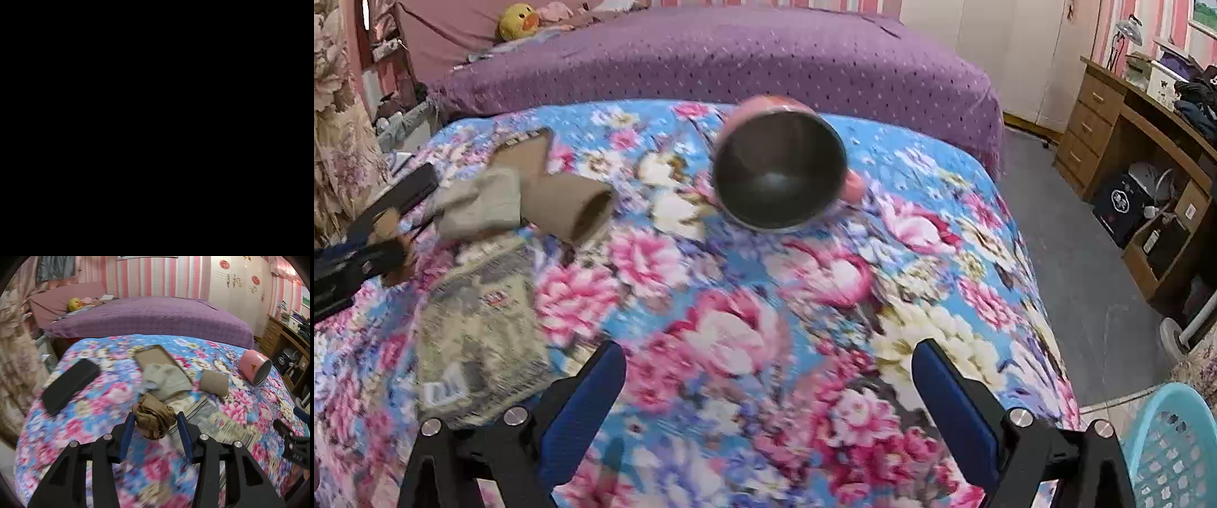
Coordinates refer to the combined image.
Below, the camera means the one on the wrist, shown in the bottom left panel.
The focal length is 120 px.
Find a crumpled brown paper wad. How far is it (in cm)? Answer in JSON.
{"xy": [154, 417], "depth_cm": 12.0}
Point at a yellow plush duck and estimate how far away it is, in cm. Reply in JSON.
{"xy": [74, 303], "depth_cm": 109.1}
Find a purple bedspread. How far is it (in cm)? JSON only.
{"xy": [155, 318], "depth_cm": 75.6}
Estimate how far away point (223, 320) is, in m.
0.719
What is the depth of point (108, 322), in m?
0.781
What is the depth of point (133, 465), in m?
0.123
